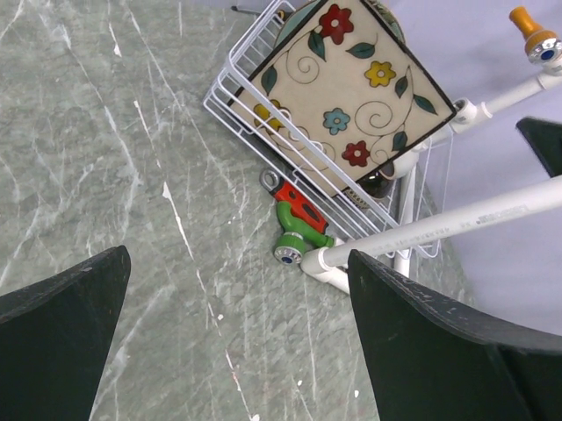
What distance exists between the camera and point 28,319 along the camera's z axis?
7.9 centimetres

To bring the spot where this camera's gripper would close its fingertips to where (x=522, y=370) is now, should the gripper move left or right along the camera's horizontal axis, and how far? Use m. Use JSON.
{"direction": "right", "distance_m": 0.052}

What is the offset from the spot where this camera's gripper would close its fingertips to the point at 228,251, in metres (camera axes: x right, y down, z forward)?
(-0.050, 0.034, 0.335)

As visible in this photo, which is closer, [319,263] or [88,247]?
[88,247]

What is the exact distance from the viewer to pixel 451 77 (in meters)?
0.793

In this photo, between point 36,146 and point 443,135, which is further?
point 443,135

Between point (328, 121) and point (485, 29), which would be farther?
point (485, 29)

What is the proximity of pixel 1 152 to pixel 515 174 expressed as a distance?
827 millimetres

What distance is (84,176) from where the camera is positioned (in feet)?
1.296

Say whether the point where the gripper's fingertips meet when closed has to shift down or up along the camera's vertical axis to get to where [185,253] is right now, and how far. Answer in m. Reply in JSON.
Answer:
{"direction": "down", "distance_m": 0.032}

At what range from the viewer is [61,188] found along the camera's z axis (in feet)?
1.234

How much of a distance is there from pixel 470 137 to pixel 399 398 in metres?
0.801

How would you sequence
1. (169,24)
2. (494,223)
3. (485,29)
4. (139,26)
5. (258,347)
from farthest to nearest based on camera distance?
(485,29), (169,24), (139,26), (258,347), (494,223)

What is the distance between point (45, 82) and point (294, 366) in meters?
0.453

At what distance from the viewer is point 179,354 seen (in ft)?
1.326

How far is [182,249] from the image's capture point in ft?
1.452

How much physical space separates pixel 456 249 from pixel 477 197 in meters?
0.120

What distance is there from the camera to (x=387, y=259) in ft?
2.228

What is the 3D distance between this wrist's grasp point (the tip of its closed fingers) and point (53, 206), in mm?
306

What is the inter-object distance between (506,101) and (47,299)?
0.767 m

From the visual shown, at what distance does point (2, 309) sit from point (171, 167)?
1.313 ft

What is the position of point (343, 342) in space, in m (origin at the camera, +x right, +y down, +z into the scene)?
(0.091, 0.193, 0.560)

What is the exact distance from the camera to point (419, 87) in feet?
1.520

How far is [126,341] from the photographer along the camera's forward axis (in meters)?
0.374

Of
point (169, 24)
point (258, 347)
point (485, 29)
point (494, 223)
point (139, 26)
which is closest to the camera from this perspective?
point (494, 223)

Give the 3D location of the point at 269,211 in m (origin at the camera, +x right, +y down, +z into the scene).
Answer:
(-0.018, 0.002, 0.545)

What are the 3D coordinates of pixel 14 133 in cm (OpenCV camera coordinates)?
(-27.1, -7.8, 36.3)
